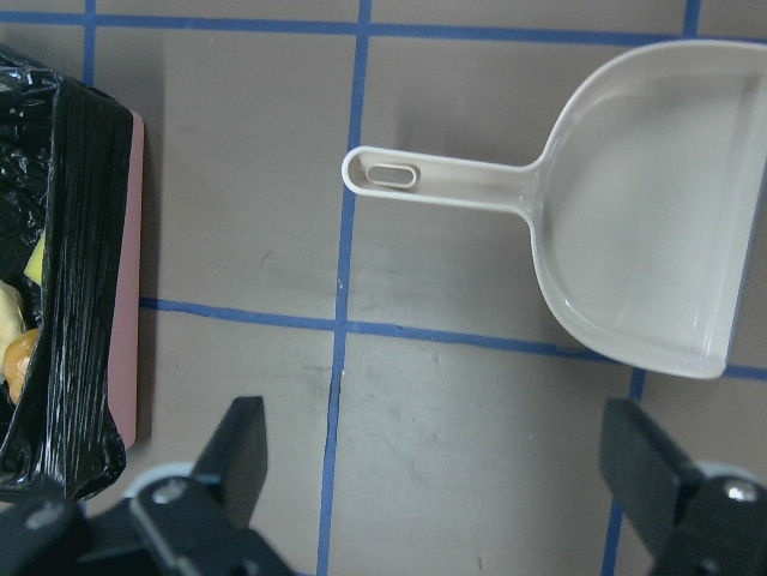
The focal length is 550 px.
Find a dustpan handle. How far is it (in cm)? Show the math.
Position in the image: (381, 173)
Edges: (342, 170), (535, 191)
Apparent size = √((535 - 342)² + (191 - 170)²) = 194 px
Physical size ≈ 15.1 cm
Depth = focal length · physical size / apparent size = 550 · 15.1 / 194 = 42.8 cm
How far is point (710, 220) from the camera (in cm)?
40.9
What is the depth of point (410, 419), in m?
0.441
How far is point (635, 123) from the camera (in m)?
0.412
